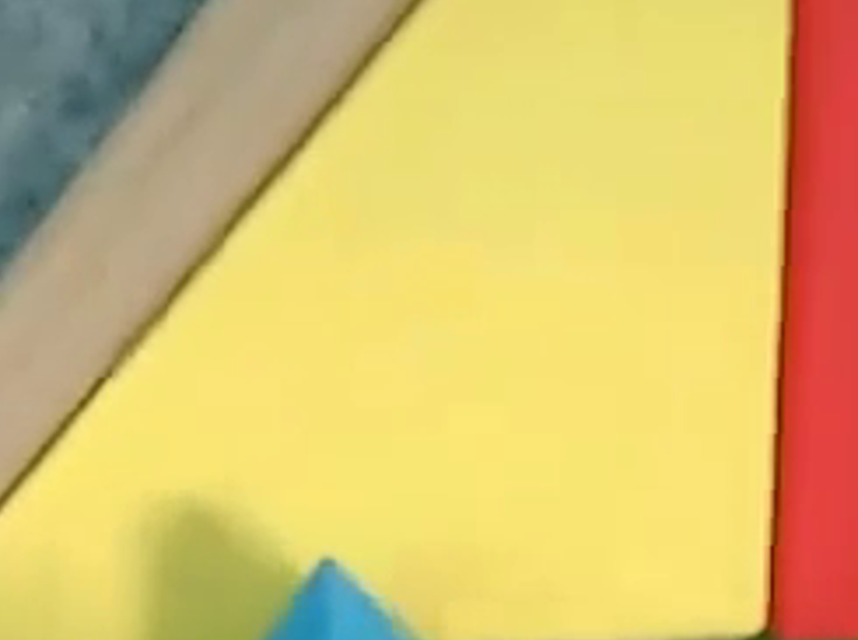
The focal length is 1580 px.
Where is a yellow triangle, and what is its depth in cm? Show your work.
Pixel: (471, 365)
Edge pixels: (305, 143), (769, 527)
Apparent span = sqrt((769 - 305)^2 + (527 - 143)^2) = 602 px
True span ≈ 4.4 cm
Distance from the camera = focal length * true span / apparent span = 1580 * 4.4 / 602 = 11.5 cm
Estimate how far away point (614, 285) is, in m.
0.107
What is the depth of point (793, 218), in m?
0.105
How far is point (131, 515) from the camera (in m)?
0.117
